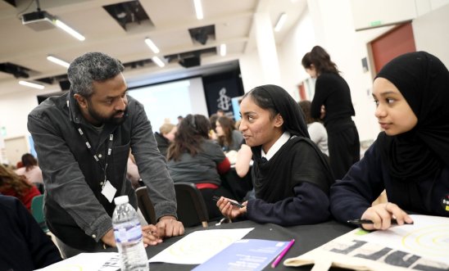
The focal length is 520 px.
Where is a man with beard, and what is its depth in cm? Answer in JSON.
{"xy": [97, 157], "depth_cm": 181.8}
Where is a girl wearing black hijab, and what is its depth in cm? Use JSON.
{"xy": [281, 162], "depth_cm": 168.3}
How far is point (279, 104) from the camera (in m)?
1.783
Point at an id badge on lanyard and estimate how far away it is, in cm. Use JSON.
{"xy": [106, 182], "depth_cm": 182.6}
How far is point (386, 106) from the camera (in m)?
1.491
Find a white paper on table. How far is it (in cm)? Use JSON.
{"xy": [199, 246], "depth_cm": 145.4}
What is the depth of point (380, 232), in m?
1.307
